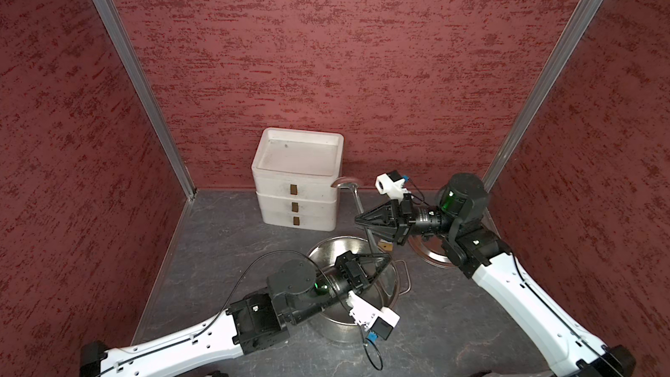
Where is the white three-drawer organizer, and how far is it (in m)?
(295, 172), 0.936 m
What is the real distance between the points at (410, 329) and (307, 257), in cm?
53.9
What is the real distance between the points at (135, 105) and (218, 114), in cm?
23.6
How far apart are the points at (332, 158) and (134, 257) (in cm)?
67.1
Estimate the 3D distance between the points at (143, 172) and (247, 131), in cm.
35.4
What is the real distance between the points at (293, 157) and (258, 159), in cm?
11.1
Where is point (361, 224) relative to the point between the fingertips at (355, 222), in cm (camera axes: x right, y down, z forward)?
1.0, 0.4, -1.3
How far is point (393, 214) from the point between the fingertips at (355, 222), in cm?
7.3
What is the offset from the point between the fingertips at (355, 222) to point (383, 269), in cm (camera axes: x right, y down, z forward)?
4.3, 8.3, -5.2
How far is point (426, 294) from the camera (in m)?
0.963
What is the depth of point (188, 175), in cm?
120.1
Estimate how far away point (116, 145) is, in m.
0.833
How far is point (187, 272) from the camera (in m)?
0.997
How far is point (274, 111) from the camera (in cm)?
99.2
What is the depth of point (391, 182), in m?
0.616
